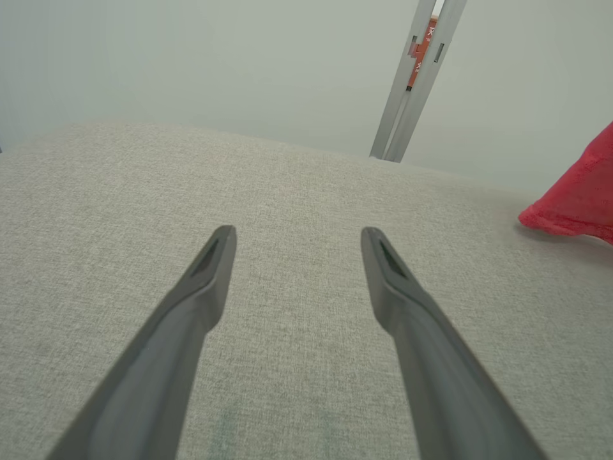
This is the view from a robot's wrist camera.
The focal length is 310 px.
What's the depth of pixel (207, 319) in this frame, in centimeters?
8.2 cm
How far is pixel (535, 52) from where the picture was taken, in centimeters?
59.7 cm
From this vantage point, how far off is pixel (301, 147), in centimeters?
42.5 cm
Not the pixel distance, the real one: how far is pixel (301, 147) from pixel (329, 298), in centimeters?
26.3 cm
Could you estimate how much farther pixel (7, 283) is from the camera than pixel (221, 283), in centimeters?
9.5 cm
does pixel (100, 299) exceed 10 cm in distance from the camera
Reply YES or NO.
YES
